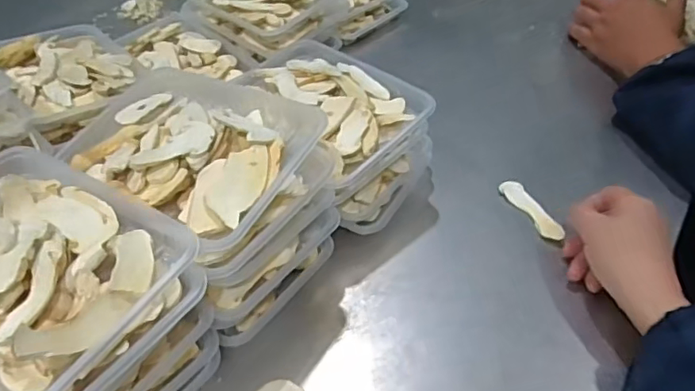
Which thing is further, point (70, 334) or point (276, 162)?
point (276, 162)

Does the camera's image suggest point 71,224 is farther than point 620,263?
No

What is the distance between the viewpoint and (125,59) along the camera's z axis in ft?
1.915

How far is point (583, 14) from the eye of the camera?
0.759 m

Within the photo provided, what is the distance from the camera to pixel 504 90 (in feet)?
2.347

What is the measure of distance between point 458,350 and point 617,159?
0.297 metres

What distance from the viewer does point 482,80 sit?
2.411 feet

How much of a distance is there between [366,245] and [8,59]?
41.3cm

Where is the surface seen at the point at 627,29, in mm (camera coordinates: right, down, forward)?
(338, -200, 700)

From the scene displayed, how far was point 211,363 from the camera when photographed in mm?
411

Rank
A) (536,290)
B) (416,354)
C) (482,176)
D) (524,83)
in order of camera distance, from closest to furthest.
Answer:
(416,354), (536,290), (482,176), (524,83)

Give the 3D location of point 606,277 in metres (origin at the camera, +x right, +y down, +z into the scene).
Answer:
(0.198, 0.063, 0.435)

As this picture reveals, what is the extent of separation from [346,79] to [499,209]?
0.191 m

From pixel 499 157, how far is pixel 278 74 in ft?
0.822

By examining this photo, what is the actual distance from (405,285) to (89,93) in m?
0.350

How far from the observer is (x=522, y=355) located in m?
0.436

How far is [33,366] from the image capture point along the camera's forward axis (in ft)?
0.954

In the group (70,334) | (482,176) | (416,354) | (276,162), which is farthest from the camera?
(482,176)

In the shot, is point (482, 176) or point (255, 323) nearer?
point (255, 323)

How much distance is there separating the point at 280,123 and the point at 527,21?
1.746 ft

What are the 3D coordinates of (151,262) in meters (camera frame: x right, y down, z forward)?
(-0.121, 0.041, 0.339)

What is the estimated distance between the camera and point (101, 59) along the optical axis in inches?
22.64

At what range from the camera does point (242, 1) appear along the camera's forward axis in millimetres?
672
